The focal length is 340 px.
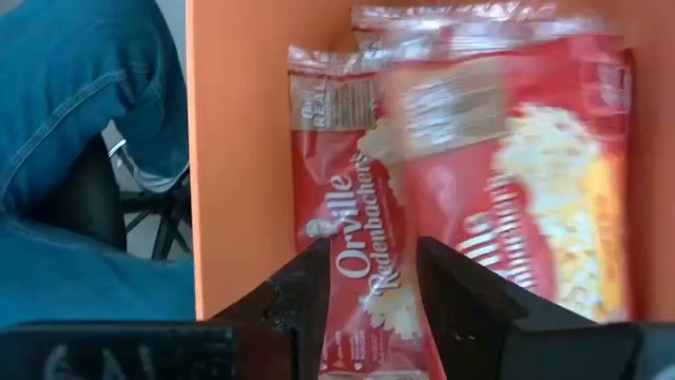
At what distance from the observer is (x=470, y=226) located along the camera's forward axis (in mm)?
134

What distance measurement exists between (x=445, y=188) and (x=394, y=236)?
0.040m

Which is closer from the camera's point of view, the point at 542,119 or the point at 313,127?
the point at 542,119

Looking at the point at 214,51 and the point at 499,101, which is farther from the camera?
the point at 499,101

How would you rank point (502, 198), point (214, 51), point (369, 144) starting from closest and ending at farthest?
point (214, 51) < point (502, 198) < point (369, 144)

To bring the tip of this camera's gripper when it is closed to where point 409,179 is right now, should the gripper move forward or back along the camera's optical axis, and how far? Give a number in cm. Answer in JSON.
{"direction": "forward", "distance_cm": 3.3}

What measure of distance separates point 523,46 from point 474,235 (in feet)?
0.261

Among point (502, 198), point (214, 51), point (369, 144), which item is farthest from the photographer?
point (369, 144)

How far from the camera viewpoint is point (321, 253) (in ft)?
0.295

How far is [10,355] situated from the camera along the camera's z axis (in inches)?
1.40

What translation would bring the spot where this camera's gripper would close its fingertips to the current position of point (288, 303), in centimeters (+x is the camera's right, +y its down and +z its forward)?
(-2.0, 0.2, -4.6)

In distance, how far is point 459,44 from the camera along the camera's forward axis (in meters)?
0.141

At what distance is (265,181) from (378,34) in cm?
8.4

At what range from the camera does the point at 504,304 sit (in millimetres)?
63

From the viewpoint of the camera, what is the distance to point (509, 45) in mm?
138

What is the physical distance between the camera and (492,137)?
0.437 feet

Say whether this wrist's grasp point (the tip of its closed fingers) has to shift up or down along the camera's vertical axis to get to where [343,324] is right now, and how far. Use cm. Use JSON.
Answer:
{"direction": "down", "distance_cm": 4.9}

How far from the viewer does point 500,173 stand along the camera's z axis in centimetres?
13.3

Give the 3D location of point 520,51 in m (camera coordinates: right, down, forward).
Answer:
(0.073, -0.057, 0.136)

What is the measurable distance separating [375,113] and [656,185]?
0.405 ft

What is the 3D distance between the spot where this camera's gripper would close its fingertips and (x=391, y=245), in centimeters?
5.9

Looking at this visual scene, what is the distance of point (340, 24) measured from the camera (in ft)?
0.589

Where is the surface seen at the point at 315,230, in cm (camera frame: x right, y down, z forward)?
(-1.1, 1.9, 16.7)

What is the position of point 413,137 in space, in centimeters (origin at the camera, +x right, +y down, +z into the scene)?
(3.0, -2.2, 13.8)

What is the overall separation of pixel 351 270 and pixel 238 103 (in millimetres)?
94

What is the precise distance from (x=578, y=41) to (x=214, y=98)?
0.474ft
